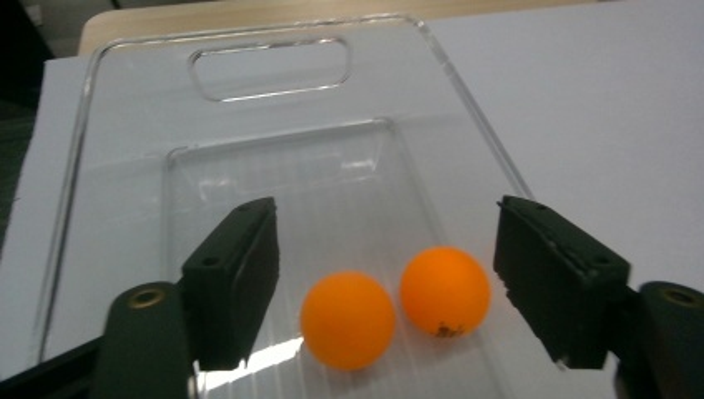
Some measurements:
(1) Figure out whether the surface at (553,153) or the surface at (563,253) is nearer the camera. Tell me briefly.
Solution: The surface at (563,253), it seems.
(2) how far is the surface at (361,348) from the surface at (107,255) in real life
Tell me briefly.
Solution: I'd say 14.7 centimeters.
(3) How far is the surface at (630,118) to the surface at (563,253)? Tell me briefly.
Solution: Estimated: 27.1 centimeters.
(4) Is the distance from the camera to the surface at (630,118) greater than the distance to the surface at (361,348)?
Solution: yep
(5) How far away does the surface at (679,251) sit from the point where this was shot? Tell me briefly.
Solution: I'd say 21.3 centimeters.
